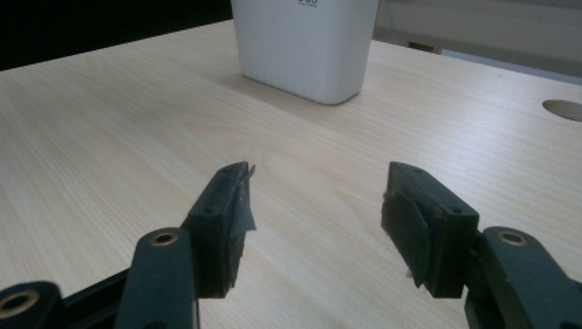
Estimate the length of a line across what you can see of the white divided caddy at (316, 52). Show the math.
Real span ≈ 13.9 cm
Endpoints: (239, 52), (367, 52)
Span in the image = 367 - 239 = 128 px
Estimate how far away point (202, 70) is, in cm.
36.6
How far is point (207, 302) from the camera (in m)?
0.143
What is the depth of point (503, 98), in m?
0.318
